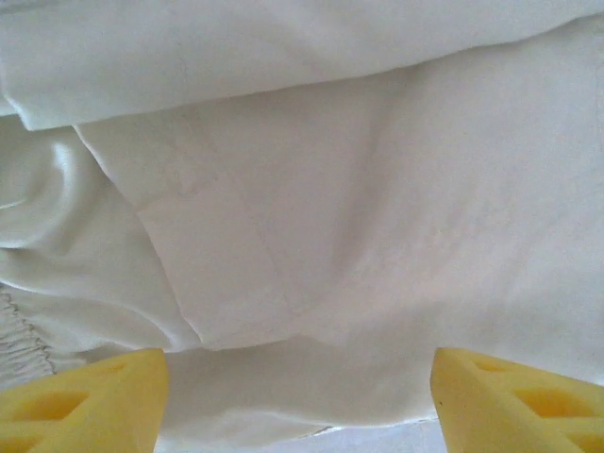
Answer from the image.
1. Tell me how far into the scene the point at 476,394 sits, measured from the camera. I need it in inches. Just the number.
2.8
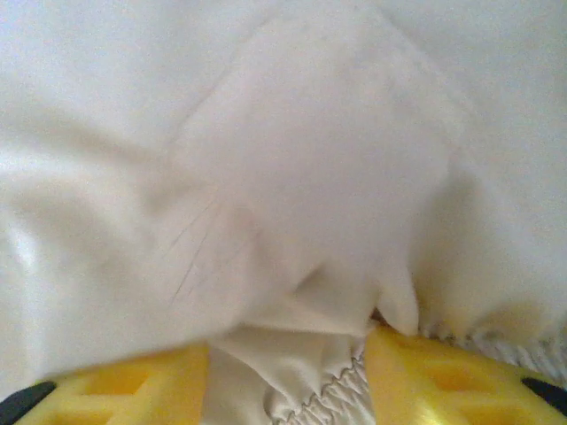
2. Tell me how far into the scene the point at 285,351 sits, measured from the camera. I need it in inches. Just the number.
3.5
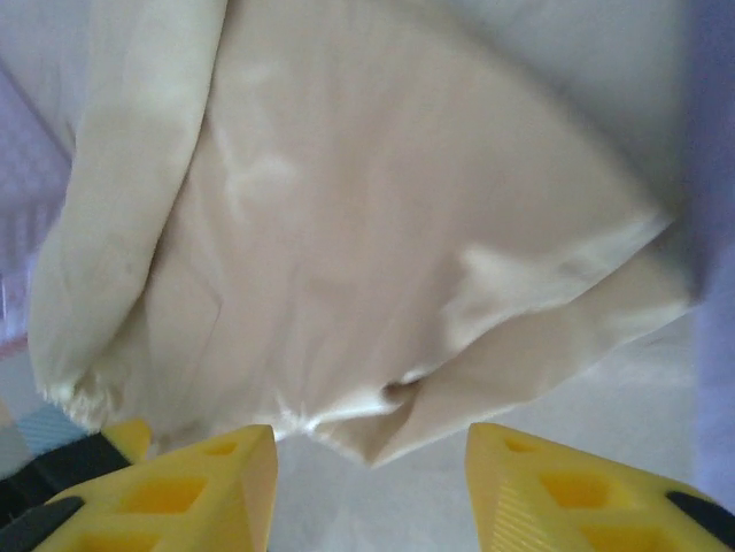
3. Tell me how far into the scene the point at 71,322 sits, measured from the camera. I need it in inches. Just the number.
13.0
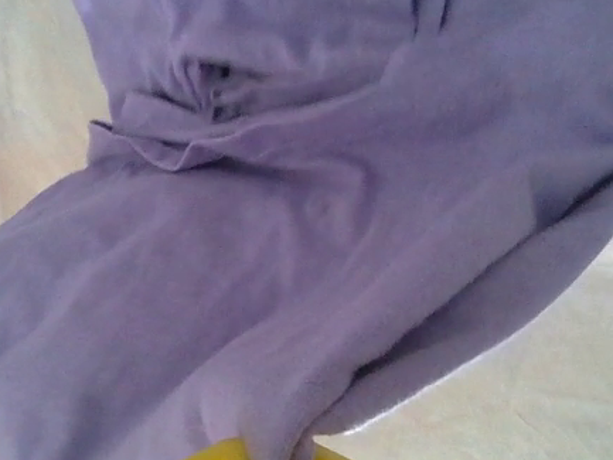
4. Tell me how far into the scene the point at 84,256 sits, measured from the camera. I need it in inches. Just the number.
8.1
